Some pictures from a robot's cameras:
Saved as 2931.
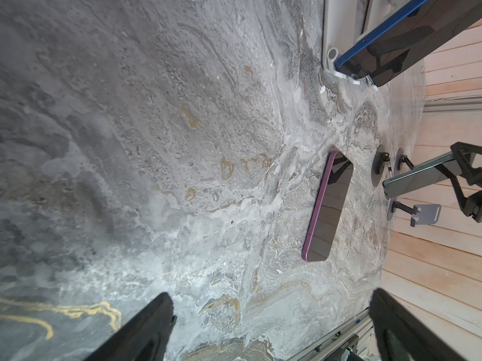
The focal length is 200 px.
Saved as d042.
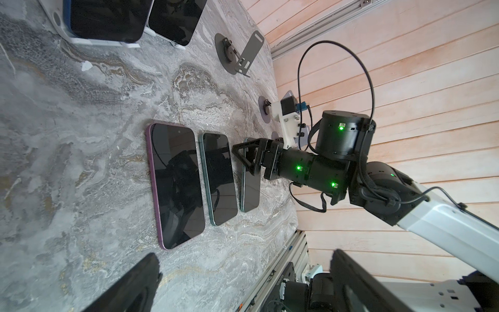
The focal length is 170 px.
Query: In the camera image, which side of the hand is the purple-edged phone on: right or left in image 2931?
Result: right
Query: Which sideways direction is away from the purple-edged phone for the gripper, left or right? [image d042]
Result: right
